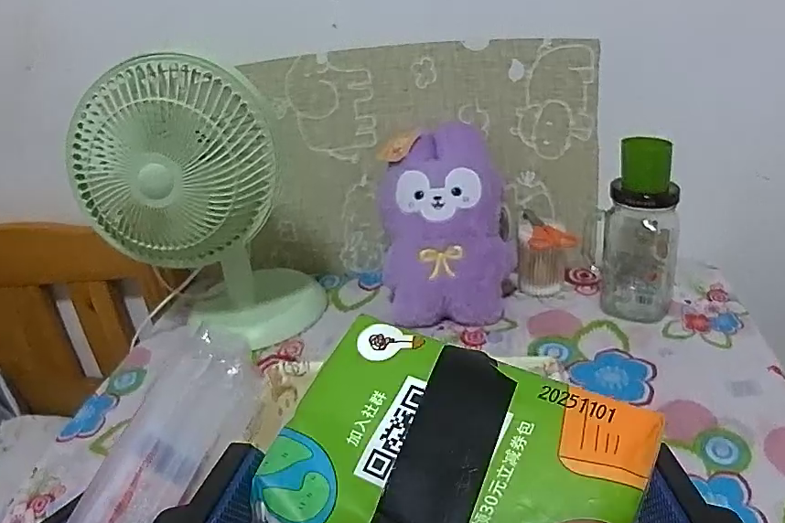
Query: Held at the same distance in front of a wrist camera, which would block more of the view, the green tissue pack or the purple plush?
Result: the purple plush
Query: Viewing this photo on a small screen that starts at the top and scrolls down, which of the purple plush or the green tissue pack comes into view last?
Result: the green tissue pack
